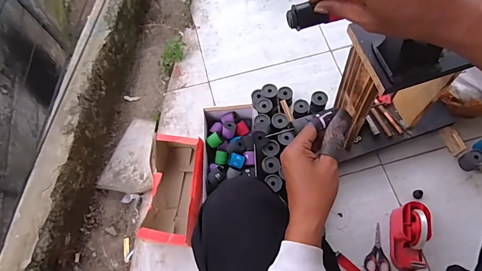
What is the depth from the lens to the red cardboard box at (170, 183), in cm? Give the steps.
Edges: (183, 136), (162, 244)
Real size across the line of sight ≈ 28.0 cm
Apparent size = √((183 − 162)² + (244 − 136)²) = 110 px
Focal length ≈ 330 px
Distance from the camera = focal length × real size ÷ apparent size = 330 × 28.0 ÷ 110 = 84.0 cm
